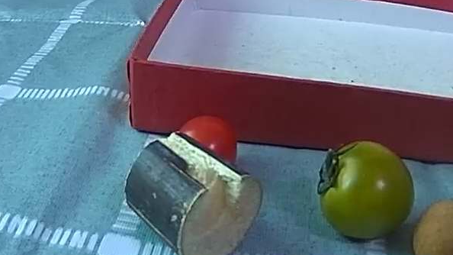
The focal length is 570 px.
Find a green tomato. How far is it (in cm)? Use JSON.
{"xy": [367, 188], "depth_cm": 18.8}
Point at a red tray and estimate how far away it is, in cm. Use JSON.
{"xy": [377, 118], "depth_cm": 23.2}
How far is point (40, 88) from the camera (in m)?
0.290
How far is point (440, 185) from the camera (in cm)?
22.9
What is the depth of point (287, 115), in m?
0.237
